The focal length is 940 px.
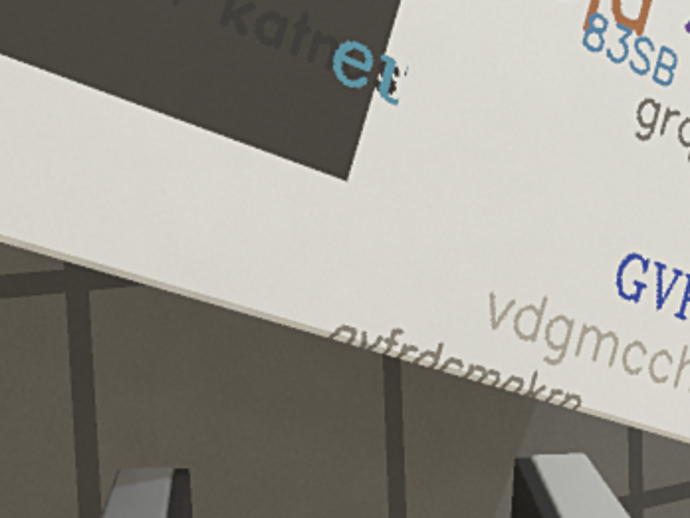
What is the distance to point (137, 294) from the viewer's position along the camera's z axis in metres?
0.15

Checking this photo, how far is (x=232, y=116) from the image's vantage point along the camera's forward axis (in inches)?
4.34

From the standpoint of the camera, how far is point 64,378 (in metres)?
0.15

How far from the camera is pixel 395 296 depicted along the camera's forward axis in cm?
12.2

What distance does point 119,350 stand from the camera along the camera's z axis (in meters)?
0.15

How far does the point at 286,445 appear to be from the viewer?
0.539ft

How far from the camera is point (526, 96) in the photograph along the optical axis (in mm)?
129
